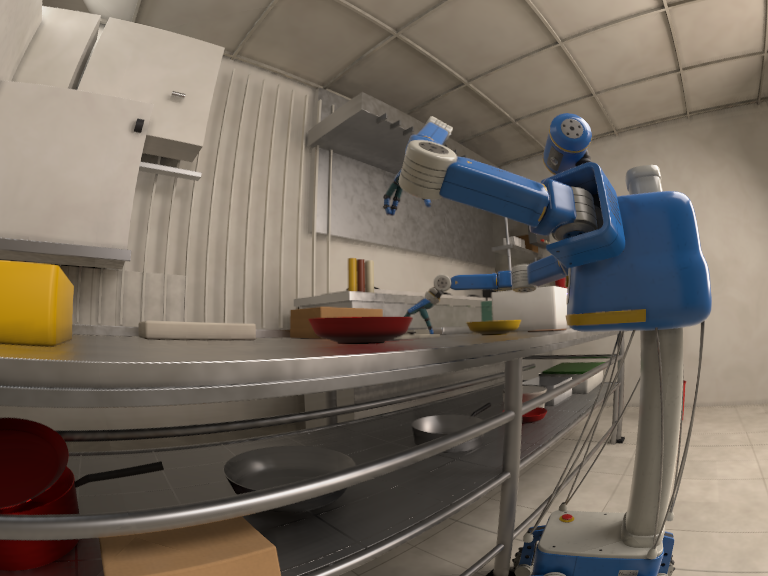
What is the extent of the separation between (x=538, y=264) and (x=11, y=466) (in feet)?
5.286

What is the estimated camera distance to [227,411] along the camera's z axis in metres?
2.120

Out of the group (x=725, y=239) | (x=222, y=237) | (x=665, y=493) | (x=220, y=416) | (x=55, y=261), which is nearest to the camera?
(x=665, y=493)

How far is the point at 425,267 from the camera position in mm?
3570

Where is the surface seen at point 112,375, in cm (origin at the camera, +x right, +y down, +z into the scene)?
(-28.5, 9.2, 30.6)

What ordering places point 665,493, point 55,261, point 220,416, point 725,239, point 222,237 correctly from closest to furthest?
point 665,493, point 55,261, point 220,416, point 222,237, point 725,239

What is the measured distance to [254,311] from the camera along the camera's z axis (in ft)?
7.667

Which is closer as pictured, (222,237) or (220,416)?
(220,416)

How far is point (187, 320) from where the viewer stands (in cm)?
201.6

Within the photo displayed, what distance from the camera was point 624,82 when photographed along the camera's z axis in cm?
243.9

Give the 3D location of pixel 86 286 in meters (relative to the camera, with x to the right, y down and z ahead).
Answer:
(-1.604, -0.008, 1.535)

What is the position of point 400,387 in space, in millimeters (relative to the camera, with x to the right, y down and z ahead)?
(100, 602, 2173)

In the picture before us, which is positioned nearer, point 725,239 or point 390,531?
point 390,531

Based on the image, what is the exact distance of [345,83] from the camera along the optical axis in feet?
9.196

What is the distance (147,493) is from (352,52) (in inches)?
114.42

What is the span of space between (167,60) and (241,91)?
2.519ft

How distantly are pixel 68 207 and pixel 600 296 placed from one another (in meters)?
1.951

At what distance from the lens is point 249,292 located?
7.628ft

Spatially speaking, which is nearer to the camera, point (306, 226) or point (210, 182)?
point (210, 182)

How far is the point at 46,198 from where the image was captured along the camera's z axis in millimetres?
1097

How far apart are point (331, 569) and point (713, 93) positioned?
14.424 ft

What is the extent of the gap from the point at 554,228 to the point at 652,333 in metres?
0.358

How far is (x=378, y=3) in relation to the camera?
1.902m
